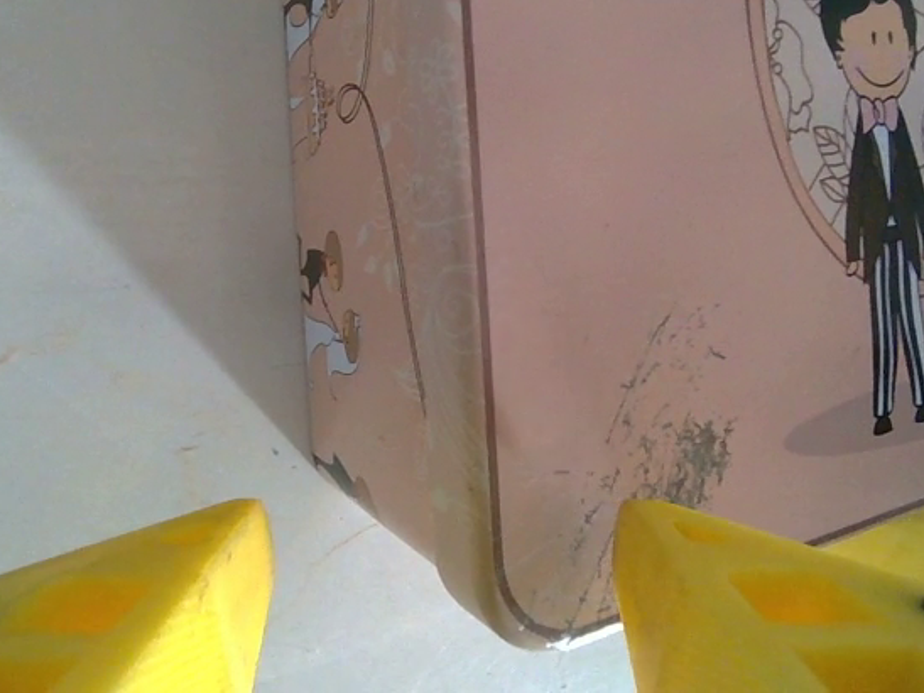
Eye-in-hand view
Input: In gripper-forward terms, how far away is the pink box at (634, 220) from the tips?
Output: About 0.033 m along the axis.
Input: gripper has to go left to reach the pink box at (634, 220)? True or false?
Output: false
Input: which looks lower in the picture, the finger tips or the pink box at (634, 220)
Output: The finger tips are lower in the picture.
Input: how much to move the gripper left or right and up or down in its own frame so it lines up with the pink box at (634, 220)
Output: You'd move 0.031 m right and 0.035 m up.
